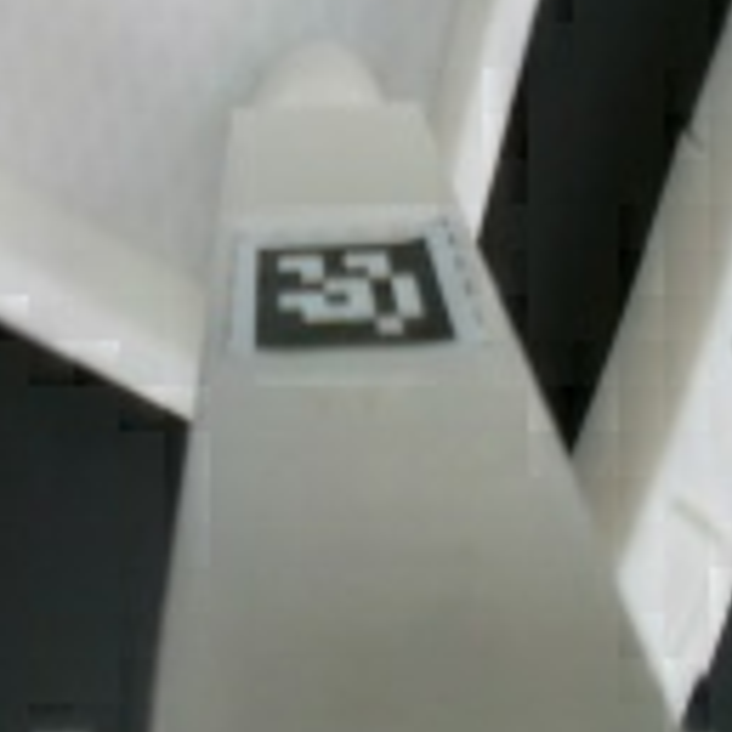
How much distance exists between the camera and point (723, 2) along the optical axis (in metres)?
0.18

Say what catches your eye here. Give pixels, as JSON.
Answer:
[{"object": "leg", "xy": [360, 558]}]

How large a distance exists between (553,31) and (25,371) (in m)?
0.12

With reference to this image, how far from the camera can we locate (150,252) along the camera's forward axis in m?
0.18

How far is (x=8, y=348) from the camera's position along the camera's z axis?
0.598ft

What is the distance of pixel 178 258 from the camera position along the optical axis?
0.18 meters

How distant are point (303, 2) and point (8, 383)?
0.08m

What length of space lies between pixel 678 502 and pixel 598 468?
0.065 feet

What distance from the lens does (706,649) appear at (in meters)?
0.17

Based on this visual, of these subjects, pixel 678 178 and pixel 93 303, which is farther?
pixel 678 178

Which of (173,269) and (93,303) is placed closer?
(93,303)

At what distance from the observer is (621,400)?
0.605 feet

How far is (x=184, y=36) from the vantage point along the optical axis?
173mm

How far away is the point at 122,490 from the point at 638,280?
0.366 ft

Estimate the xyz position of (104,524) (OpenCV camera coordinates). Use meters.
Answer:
(-0.057, 0.019, 0.192)

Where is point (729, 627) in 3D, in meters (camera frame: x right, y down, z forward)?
(0.082, 0.033, 0.210)

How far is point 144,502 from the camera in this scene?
0.628 feet
